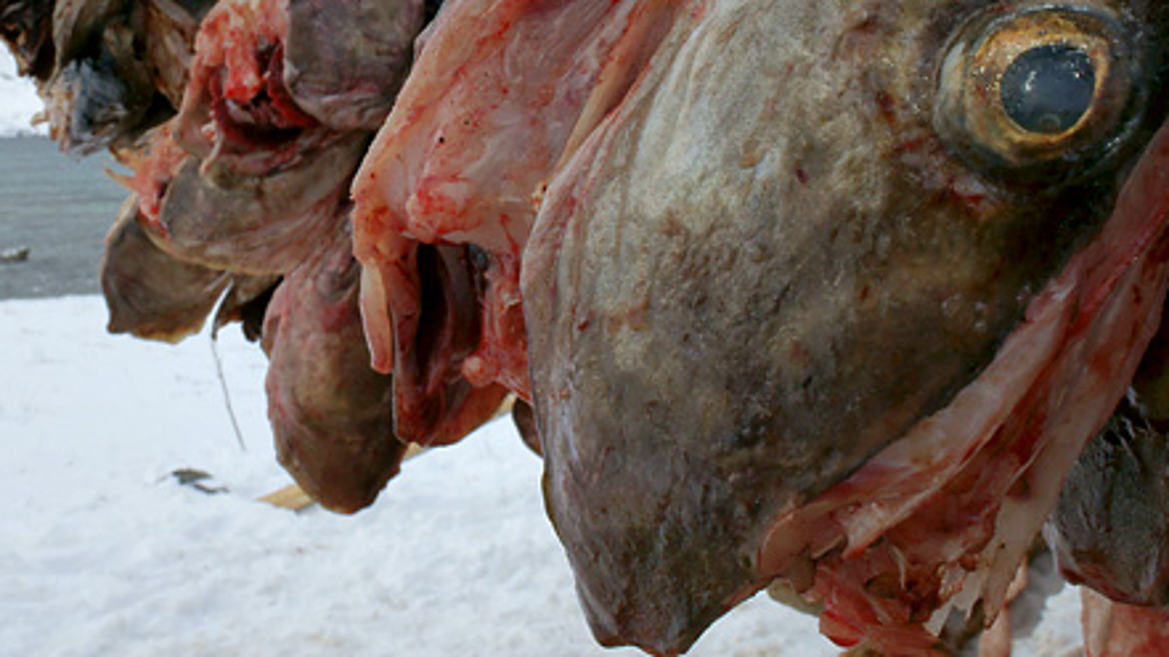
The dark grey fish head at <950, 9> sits 30.9 cm from the camera.
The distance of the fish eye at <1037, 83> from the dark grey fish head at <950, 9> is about 2.2 cm.
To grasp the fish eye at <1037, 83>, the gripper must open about 4.0 cm.
